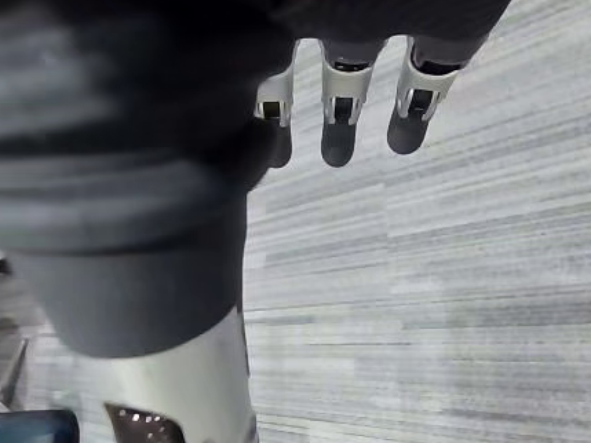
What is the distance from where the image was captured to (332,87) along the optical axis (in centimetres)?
15.2

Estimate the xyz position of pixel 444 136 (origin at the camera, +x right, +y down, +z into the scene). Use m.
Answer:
(0.245, -0.141, 0.693)

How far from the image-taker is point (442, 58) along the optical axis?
0.386ft

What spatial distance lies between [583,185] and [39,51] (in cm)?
66.1

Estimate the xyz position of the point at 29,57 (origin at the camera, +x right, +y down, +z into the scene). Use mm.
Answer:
(-25, -15, 39)

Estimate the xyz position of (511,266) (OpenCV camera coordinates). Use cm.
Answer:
(30.6, 6.3, 59.2)

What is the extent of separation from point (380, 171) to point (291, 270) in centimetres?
27.1

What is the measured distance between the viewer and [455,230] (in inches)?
25.62

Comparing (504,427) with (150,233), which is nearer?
(150,233)

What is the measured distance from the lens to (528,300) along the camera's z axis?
22.50 inches

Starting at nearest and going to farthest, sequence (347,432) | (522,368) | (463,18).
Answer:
(463,18) < (522,368) < (347,432)

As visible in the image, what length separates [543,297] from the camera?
561 mm

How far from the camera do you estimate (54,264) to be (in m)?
0.046

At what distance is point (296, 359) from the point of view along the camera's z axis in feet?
2.643

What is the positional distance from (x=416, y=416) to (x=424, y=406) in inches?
0.83

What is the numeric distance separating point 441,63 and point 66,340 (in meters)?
0.119

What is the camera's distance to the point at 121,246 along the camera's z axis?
46 mm

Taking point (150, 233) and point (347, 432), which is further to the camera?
point (347, 432)

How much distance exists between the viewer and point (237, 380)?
6.2 cm

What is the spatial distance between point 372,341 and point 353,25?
2.244ft

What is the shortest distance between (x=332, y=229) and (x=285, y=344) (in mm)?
250

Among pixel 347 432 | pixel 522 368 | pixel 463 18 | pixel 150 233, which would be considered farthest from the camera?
pixel 347 432

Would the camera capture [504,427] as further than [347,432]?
No
